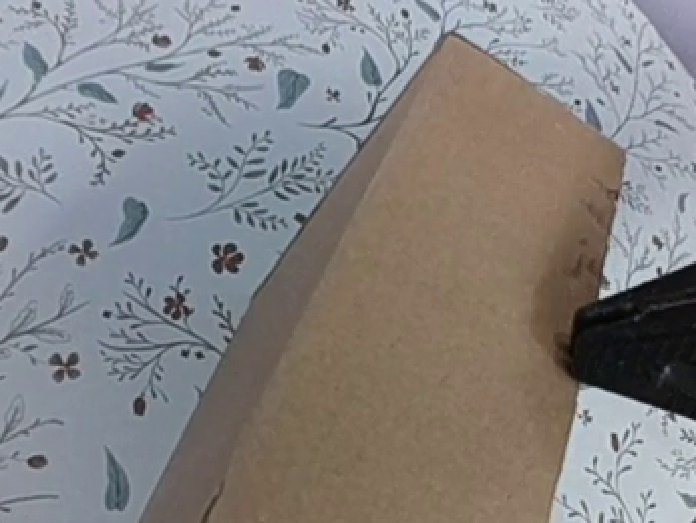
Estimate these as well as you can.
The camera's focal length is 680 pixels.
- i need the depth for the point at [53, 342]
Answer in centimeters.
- 27.3 cm
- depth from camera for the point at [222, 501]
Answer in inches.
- 3.9 in
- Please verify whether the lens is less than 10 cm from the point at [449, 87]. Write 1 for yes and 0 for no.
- 0
